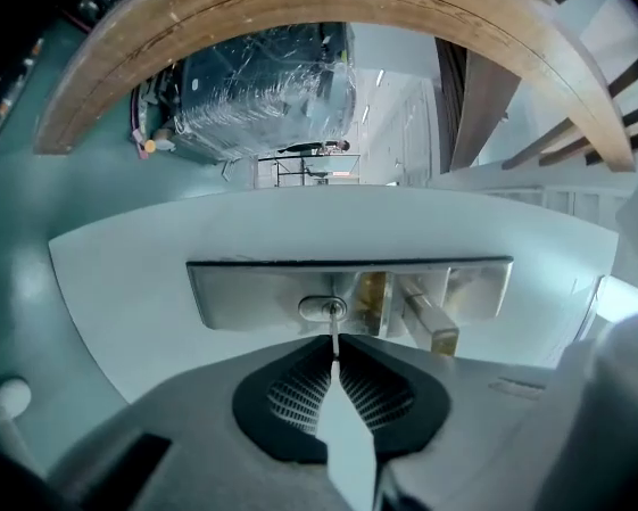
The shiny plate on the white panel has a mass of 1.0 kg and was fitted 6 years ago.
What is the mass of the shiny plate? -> 1.0 kg
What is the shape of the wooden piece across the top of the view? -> A curved arch
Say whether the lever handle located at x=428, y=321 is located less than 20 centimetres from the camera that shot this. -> Yep.
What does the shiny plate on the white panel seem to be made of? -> Metal
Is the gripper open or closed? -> Closed on a thin object
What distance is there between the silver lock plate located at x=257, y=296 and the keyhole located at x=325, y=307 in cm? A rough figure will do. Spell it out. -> Five centimetres.
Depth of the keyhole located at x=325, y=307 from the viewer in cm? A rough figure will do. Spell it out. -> Thirteen centimetres.
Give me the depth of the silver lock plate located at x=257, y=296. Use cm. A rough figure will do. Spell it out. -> Thirteen centimetres.
